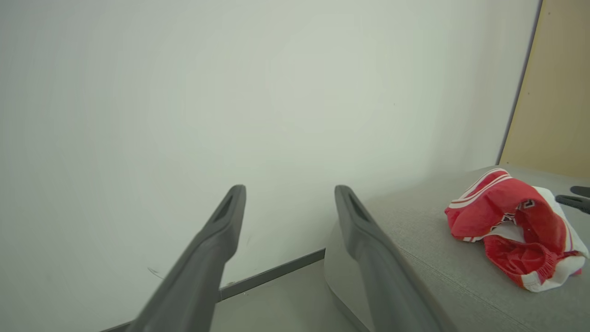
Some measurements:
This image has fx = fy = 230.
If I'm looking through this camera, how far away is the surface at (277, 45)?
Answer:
~0.614m.
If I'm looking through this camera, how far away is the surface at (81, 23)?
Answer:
~0.415m.
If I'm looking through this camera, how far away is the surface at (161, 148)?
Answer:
~0.546m.
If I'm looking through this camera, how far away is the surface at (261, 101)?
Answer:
~0.637m.
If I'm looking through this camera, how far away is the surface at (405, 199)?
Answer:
~0.629m.
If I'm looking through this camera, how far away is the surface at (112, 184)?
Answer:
~0.513m.
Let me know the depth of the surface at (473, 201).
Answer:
~0.411m.
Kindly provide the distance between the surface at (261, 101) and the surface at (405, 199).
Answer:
~0.497m.
